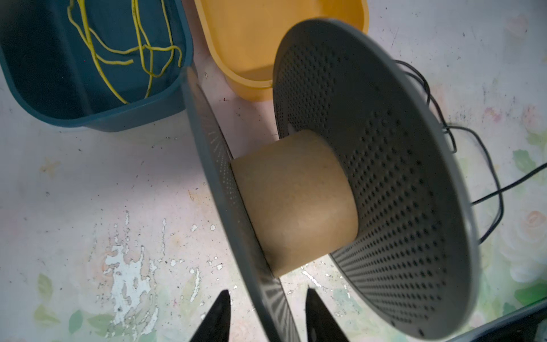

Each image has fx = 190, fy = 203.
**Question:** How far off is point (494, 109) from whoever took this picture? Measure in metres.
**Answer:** Maybe 0.28 m.

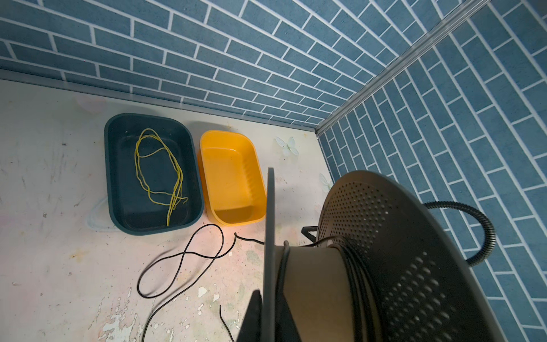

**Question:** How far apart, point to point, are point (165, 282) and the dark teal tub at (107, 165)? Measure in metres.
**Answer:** approx 0.24 m

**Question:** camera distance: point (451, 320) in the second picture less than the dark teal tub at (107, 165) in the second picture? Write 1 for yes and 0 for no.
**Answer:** 1

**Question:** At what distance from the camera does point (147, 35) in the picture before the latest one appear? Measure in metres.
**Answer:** Roughly 0.23 m from the viewpoint.

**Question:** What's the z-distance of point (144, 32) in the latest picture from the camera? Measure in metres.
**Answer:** Looks like 0.39 m.

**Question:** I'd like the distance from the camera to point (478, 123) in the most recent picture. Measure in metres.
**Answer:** The depth is 0.54 m.

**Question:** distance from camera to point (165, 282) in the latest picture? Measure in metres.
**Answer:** Roughly 0.39 m from the viewpoint.

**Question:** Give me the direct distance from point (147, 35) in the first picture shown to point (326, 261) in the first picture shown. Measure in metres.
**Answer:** I get 0.35 m.

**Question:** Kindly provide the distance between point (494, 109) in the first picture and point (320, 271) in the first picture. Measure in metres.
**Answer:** Estimated: 0.33 m.

